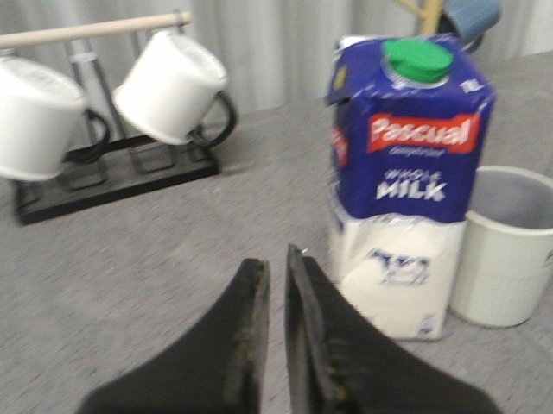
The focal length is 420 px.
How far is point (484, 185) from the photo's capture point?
325 mm

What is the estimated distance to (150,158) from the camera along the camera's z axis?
0.555m

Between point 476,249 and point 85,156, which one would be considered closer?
point 476,249

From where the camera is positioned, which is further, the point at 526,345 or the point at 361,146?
the point at 526,345

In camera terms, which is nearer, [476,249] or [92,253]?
[476,249]

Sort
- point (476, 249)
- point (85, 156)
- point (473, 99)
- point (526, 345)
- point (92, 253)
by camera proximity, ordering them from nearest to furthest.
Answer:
point (473, 99), point (476, 249), point (526, 345), point (92, 253), point (85, 156)

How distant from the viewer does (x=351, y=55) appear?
0.238m

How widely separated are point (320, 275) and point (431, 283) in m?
0.197

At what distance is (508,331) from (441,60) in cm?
21.6

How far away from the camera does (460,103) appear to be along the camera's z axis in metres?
0.213

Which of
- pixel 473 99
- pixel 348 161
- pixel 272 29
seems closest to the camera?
pixel 473 99

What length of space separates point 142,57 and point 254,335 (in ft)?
1.322

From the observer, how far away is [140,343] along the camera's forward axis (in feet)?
1.057

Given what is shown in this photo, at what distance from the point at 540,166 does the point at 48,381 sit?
1.798ft

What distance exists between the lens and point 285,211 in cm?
45.6

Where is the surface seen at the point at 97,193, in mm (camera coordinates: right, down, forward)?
(-206, 7, 487)

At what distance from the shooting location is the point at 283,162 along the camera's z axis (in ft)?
1.788

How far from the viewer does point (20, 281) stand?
1.259 ft

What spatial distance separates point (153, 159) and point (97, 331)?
0.263 m

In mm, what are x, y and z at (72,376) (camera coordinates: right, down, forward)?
(-145, 133, 301)

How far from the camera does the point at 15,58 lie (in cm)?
38.5

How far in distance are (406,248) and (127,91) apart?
31.6cm

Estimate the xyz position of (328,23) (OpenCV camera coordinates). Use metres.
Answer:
(0.082, -0.261, 0.676)
